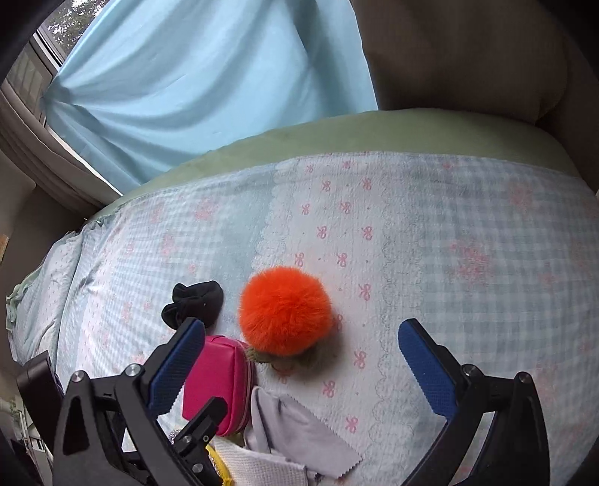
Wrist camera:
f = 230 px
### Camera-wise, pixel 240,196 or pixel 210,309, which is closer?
pixel 210,309

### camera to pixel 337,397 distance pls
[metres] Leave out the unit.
0.158

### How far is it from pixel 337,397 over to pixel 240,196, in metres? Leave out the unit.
0.266

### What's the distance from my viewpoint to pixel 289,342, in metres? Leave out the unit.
0.153

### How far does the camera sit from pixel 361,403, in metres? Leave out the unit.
0.150

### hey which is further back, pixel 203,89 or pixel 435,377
pixel 203,89

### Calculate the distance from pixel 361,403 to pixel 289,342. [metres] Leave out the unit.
0.079

